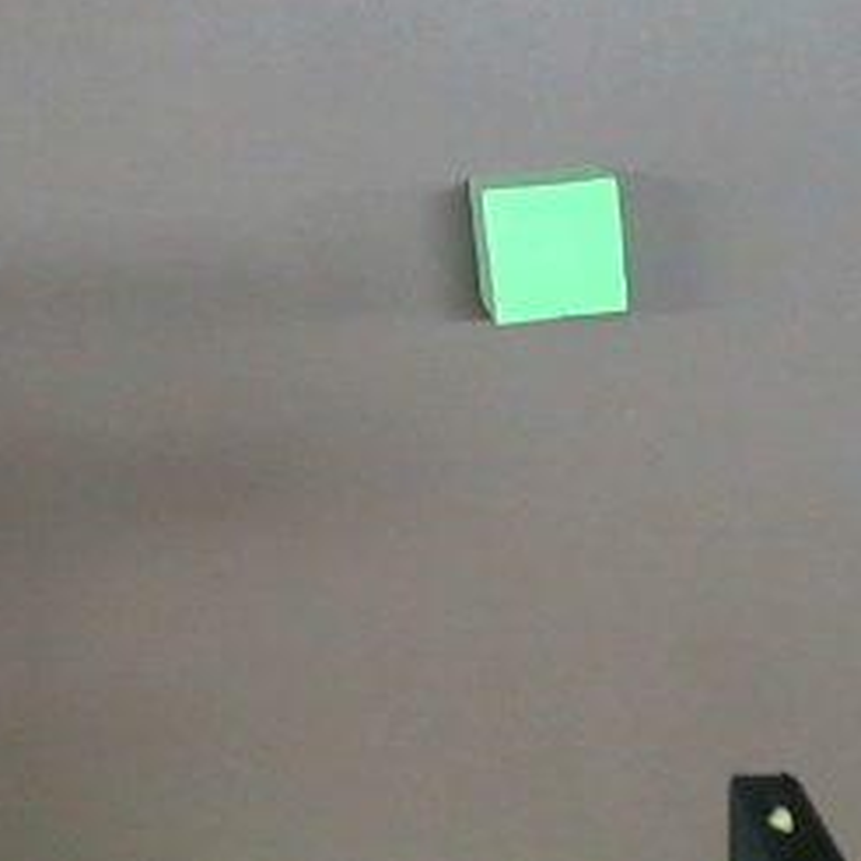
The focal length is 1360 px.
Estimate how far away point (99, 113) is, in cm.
63.3
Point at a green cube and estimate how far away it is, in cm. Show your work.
Position in the image: (551, 243)
Endpoints: (476, 252), (622, 238)
Size in the image = √((622 − 476)² + (252 − 238)²) = 147 px
Actual size ≈ 6.4 cm
Depth = focal length × actual size / size in the image = 1360 × 6.4 / 147 = 59.2 cm
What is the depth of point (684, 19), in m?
0.63
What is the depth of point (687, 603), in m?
0.69
